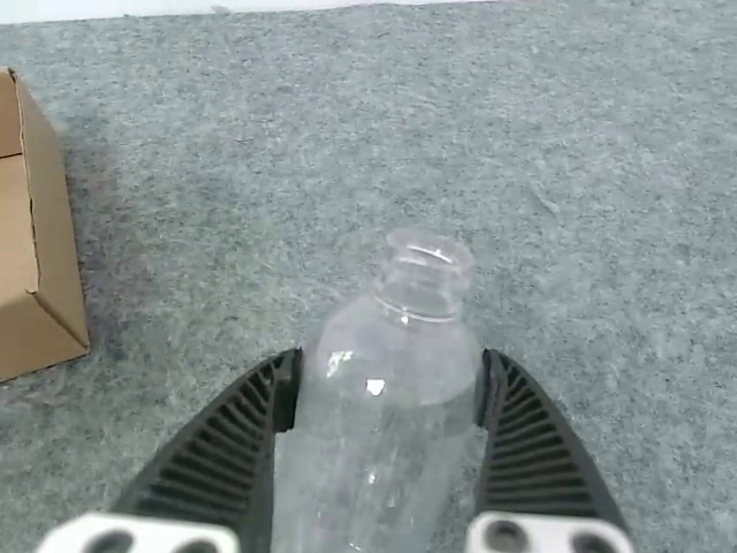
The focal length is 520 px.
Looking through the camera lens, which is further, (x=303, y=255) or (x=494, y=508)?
(x=303, y=255)

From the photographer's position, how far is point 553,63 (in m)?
0.33

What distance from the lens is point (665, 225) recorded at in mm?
265

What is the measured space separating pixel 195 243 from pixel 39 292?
0.08 m

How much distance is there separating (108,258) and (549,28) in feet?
1.01

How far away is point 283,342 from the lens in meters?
0.24

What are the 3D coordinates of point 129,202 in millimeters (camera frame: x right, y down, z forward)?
(-127, -40, 284)

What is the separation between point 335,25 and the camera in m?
0.36

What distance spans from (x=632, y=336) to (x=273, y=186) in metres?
0.19

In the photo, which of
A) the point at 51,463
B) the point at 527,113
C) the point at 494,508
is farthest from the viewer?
the point at 527,113

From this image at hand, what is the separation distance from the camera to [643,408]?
21.9cm

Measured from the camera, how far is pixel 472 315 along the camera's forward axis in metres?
0.24

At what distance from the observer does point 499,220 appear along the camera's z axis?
0.881 feet

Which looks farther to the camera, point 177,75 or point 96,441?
point 177,75

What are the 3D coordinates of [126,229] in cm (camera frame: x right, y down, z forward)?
(-12.4, -2.4, 27.4)

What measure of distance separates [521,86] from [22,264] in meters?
0.29

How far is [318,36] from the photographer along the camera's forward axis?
0.35 meters
